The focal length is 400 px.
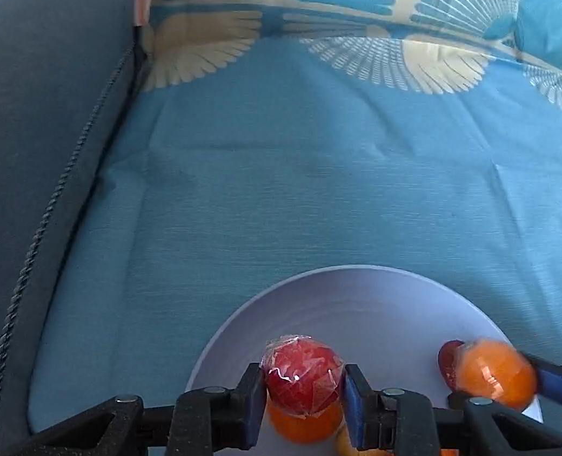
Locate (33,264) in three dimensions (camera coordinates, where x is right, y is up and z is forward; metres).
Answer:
(-0.152, -0.018, 0.213)

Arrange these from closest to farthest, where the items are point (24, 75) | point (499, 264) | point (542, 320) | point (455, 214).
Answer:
point (24, 75) → point (542, 320) → point (499, 264) → point (455, 214)

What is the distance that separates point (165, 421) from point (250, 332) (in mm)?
116

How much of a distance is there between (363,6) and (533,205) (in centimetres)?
29.5

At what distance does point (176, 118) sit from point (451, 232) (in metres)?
0.257

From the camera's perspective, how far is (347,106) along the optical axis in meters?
0.370

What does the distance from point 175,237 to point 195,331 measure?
73 mm

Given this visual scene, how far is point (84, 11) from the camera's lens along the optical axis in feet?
0.932

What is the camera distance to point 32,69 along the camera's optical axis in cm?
22.2

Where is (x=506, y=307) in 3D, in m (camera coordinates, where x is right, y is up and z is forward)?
(0.159, -0.053, 0.249)

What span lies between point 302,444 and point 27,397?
157mm

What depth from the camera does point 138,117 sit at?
0.358m

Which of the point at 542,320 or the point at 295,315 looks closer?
the point at 295,315

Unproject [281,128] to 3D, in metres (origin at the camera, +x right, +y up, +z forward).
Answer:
(0.000, 0.088, 0.346)

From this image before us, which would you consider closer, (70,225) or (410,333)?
(410,333)

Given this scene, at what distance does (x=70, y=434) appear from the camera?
2.89 inches

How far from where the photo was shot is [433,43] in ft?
1.455

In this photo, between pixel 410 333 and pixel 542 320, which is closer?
pixel 410 333

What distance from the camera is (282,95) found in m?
0.377

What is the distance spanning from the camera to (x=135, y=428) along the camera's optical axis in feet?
0.267

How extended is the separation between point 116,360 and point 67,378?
1.27 inches

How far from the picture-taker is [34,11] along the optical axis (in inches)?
9.14

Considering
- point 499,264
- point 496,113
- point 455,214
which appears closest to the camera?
point 499,264
